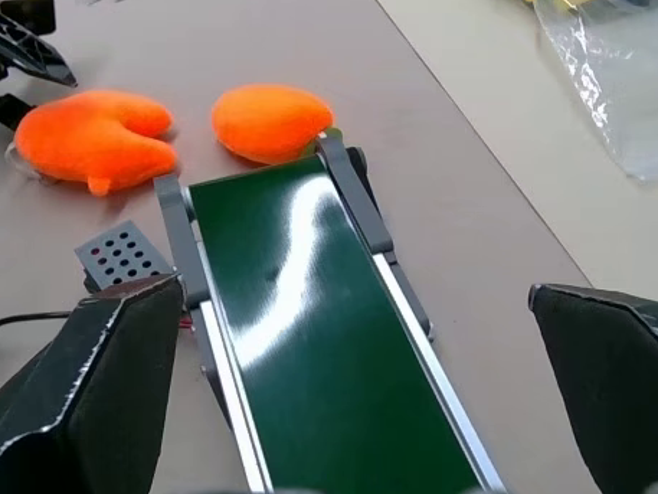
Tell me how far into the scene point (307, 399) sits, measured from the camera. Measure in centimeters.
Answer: About 23.5 centimeters from the camera.
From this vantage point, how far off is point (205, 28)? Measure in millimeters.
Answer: That's 520 millimeters.
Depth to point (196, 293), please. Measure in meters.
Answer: About 0.270 meters from the camera.
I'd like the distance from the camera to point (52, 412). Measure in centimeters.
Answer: The depth is 5.8 centimeters.
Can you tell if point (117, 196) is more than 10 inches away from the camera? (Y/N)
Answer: Y
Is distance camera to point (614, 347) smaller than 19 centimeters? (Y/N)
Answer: Y
